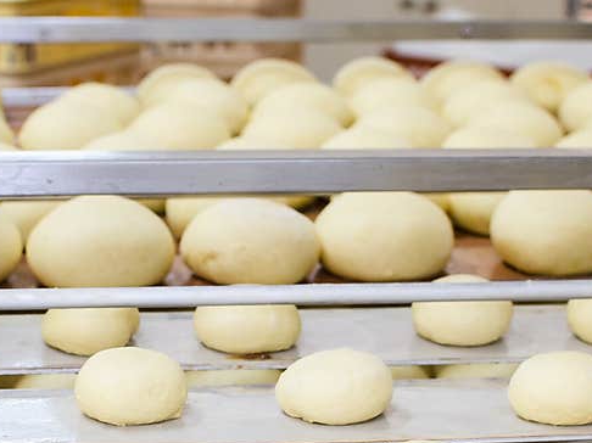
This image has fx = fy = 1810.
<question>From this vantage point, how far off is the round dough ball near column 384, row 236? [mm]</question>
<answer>1183 mm</answer>
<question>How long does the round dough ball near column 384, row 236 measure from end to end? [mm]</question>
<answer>90 mm</answer>
